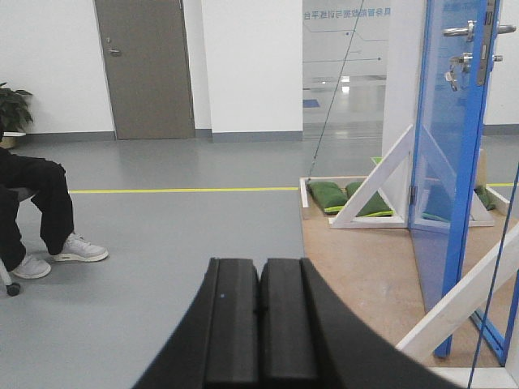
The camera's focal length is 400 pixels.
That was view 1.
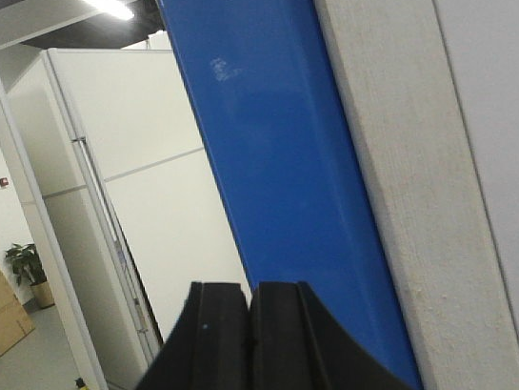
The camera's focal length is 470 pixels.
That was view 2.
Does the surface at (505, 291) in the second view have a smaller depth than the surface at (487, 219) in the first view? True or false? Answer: true
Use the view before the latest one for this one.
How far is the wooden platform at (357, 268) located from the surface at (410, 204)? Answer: ~1.7 ft
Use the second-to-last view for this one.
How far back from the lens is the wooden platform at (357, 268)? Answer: ~6.1 ft
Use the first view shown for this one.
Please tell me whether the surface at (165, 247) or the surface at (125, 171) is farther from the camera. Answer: the surface at (125, 171)
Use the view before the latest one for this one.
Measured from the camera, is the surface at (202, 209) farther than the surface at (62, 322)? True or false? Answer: true
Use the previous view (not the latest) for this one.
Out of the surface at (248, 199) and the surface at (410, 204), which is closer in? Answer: the surface at (410, 204)
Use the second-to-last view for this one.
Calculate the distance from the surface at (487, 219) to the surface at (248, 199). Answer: ~4.7 ft
